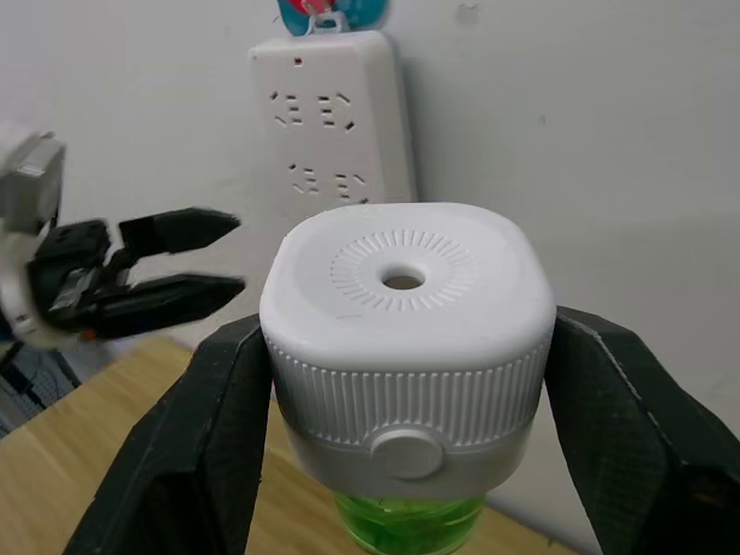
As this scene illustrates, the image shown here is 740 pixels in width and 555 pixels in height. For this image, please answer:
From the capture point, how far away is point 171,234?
27.4 centimetres

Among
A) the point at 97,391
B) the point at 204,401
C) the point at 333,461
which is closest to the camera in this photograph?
the point at 204,401

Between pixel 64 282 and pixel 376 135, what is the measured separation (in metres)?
0.168

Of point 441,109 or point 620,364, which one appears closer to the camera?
point 620,364

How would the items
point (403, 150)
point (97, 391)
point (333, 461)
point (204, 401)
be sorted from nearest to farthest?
point (204, 401) < point (333, 461) < point (403, 150) < point (97, 391)

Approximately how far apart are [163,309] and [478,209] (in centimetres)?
17.2

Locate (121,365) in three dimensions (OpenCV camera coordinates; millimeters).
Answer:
(-354, 126, 666)

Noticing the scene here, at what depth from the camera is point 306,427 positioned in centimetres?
8.7

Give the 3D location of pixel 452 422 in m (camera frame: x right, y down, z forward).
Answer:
(0.014, 0.024, 0.079)

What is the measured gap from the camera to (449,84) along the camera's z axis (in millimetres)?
225

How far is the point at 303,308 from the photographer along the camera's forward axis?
0.083 metres

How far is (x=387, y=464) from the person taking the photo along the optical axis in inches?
3.34

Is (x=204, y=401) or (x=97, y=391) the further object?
(x=97, y=391)

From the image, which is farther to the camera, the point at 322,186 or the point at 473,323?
the point at 322,186

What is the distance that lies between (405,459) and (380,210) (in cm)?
5.9

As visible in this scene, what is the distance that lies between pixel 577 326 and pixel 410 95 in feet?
0.610

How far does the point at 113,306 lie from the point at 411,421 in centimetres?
19.6

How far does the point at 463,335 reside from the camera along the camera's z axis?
75 mm

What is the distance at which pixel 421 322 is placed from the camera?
0.079 metres

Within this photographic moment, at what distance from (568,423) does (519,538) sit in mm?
328

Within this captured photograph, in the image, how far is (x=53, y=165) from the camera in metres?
0.216

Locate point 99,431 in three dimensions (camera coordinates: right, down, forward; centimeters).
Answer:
(-32.2, 18.3, 55.3)

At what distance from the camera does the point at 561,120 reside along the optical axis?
202 mm
